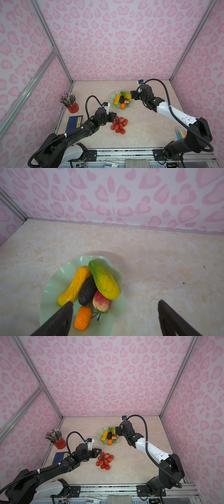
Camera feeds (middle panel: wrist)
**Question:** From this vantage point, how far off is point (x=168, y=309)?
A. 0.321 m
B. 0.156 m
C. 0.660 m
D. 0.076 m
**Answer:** D.

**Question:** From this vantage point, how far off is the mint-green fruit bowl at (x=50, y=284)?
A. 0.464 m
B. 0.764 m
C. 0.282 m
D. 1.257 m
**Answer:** C.

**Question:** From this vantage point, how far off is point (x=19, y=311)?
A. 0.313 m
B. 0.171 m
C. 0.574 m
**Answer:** A.

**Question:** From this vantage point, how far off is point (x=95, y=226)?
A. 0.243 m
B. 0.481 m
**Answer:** B.

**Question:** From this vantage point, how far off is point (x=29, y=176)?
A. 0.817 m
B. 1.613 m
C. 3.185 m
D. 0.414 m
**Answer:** D.

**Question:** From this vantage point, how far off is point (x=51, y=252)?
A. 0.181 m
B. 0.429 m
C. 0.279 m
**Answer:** B.

